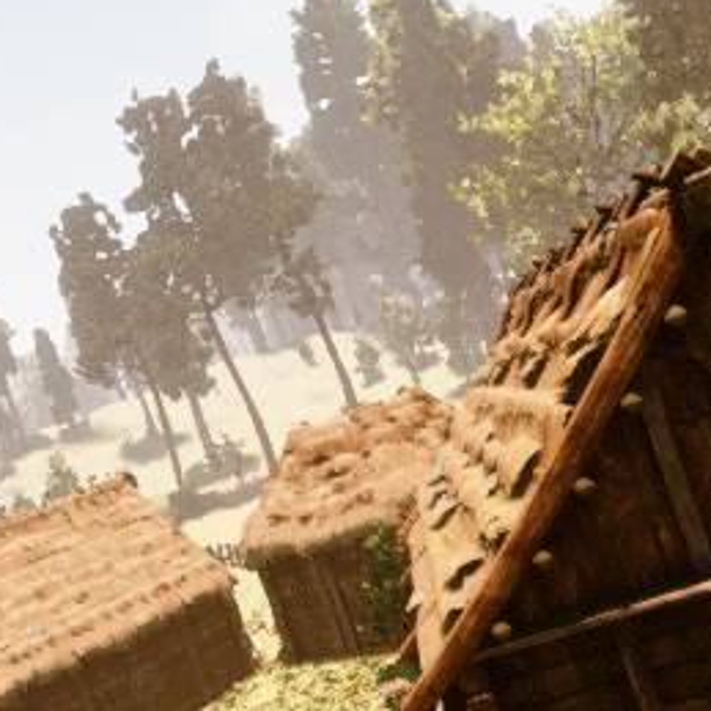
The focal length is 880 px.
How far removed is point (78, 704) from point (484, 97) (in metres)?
66.5

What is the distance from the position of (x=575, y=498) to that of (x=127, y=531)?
72.1 ft

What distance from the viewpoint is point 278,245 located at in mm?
81222

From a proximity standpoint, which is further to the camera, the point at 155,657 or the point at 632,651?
the point at 155,657

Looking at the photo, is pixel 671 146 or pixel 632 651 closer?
pixel 632 651

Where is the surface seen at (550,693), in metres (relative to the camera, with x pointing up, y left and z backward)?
(-3.83, -2.14, -9.86)

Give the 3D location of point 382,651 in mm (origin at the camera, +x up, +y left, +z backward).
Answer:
(-8203, -670, -23607)

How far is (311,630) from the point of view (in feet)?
82.7

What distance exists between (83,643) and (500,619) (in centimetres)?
1846

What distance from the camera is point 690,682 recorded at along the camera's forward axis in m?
9.81

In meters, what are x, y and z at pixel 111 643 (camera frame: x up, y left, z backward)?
(-8.74, 7.41, -25.01)

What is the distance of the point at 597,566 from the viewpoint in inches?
403

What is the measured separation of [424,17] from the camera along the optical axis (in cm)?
8401

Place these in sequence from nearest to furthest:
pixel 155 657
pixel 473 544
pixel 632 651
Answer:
pixel 632 651
pixel 473 544
pixel 155 657

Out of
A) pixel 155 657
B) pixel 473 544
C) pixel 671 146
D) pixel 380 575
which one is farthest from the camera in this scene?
pixel 671 146

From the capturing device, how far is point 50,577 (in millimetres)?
26247

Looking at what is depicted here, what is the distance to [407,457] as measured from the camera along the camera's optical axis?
77.3ft

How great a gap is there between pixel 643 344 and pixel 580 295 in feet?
11.2

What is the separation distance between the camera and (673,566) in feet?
33.5

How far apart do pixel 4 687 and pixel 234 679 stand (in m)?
8.31

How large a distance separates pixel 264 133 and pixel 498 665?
75.8 meters

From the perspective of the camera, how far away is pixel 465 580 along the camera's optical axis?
10461mm

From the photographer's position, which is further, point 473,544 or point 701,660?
point 473,544
